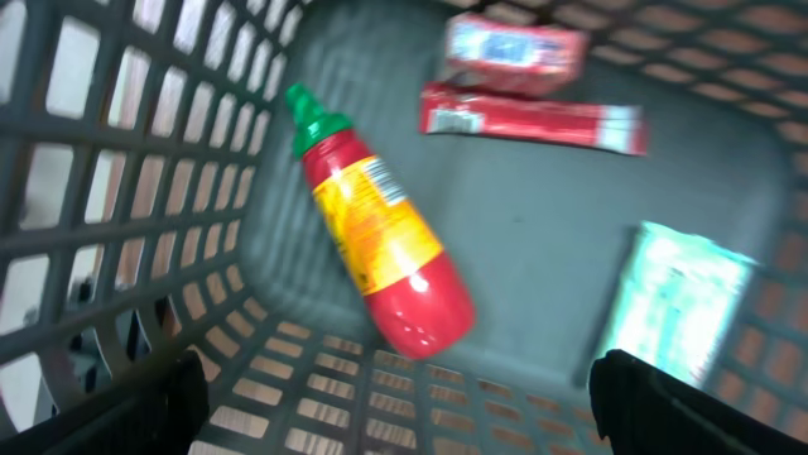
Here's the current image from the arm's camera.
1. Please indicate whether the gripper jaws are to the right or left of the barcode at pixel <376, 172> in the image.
right
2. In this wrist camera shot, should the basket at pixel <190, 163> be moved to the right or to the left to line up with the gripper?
right
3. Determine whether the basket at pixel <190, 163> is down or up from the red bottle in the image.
up
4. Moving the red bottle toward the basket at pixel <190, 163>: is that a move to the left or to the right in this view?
left
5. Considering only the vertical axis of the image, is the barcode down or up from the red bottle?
up
